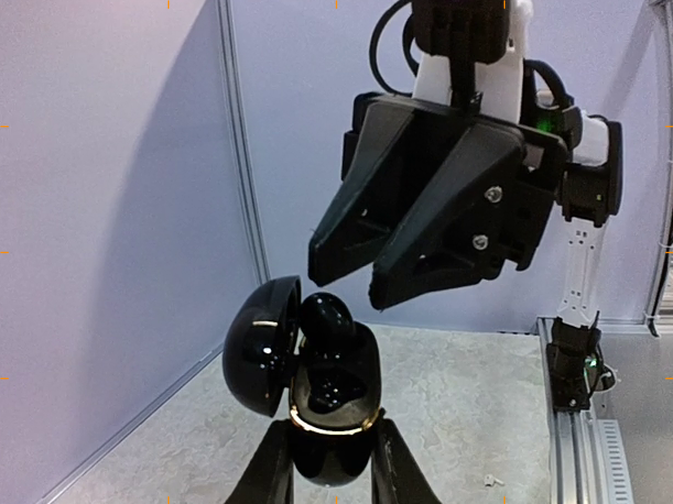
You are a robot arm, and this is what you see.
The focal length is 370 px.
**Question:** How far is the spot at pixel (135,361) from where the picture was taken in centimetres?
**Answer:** approximately 64.6 centimeters

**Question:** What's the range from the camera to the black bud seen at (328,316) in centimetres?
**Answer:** approximately 10.3 centimeters

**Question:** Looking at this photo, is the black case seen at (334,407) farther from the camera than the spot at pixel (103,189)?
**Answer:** no

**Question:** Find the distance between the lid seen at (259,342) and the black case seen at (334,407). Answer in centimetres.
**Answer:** approximately 2.5 centimeters

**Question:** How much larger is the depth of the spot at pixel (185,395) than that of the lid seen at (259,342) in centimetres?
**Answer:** approximately 60.2 centimeters

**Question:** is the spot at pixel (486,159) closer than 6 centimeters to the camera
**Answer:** no

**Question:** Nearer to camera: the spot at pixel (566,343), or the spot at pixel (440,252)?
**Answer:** the spot at pixel (440,252)

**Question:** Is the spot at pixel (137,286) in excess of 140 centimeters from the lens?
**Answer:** no

